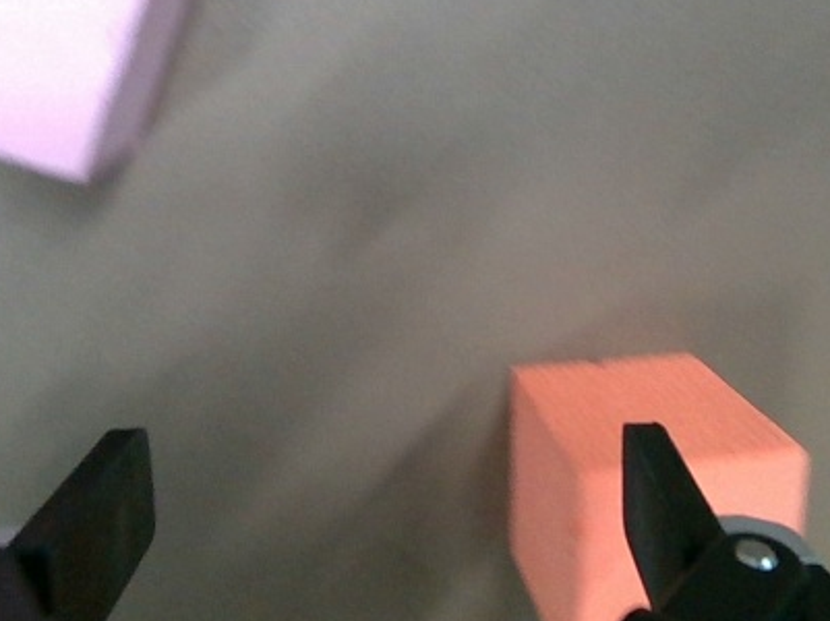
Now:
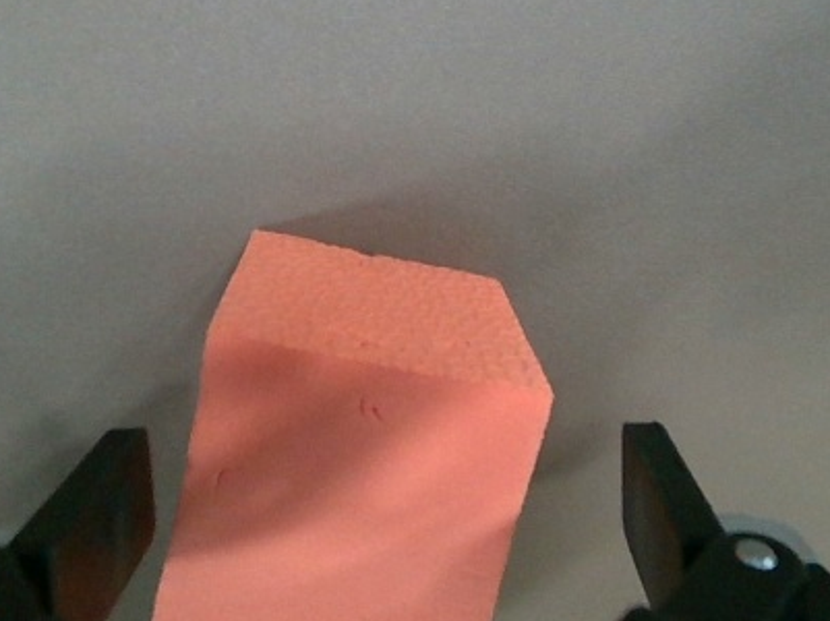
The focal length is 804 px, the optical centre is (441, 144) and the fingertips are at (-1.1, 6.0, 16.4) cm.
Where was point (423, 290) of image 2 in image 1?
[657, 384]
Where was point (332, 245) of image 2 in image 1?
[568, 361]
